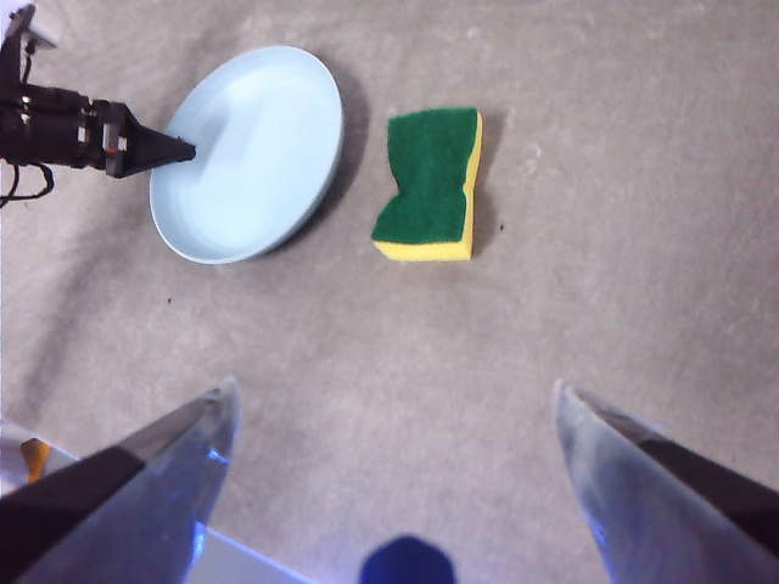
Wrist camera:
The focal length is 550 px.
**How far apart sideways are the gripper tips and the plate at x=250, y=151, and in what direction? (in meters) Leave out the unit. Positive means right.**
-0.130

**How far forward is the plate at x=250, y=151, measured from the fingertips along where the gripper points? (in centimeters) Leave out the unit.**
38.0

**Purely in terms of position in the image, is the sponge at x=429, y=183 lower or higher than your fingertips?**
higher

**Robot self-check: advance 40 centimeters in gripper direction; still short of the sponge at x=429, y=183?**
nope

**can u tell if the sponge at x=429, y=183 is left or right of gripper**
right

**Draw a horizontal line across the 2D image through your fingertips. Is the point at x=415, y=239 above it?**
yep

